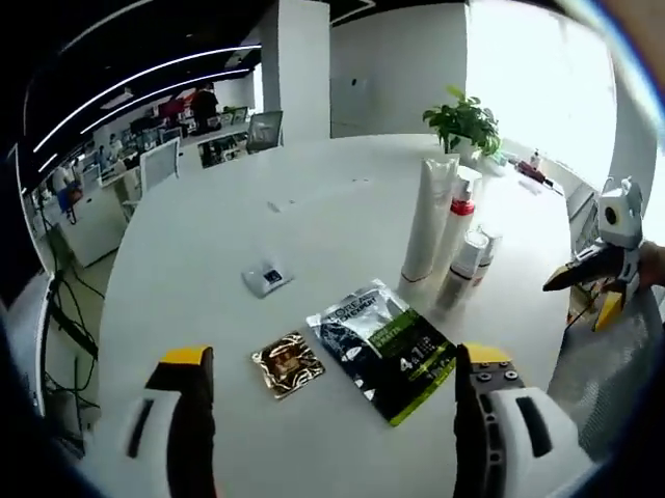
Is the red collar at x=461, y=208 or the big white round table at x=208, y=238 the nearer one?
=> the red collar
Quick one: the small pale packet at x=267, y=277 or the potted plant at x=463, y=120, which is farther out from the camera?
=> the potted plant
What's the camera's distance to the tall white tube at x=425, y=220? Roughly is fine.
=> around 205 mm
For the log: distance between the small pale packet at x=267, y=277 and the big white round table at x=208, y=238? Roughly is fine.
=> around 192 mm
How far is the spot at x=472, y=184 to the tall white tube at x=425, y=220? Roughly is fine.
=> around 84 mm
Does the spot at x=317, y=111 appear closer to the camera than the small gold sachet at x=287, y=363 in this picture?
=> nope
